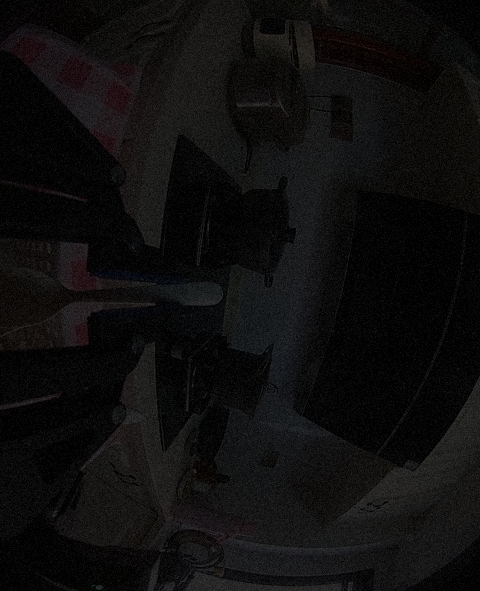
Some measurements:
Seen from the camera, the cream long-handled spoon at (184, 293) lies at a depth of thirteen centimetres.
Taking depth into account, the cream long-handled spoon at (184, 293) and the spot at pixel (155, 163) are thirty centimetres apart.
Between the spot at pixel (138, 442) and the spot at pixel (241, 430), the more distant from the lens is the spot at pixel (241, 430).
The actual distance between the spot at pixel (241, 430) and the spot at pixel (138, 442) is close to eighty centimetres.
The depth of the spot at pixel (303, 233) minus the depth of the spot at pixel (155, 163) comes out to fifty-one centimetres.
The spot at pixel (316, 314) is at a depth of eighty-seven centimetres.
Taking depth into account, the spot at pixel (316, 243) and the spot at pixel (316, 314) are twenty-eight centimetres apart.
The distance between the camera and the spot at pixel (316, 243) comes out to eighty-one centimetres.
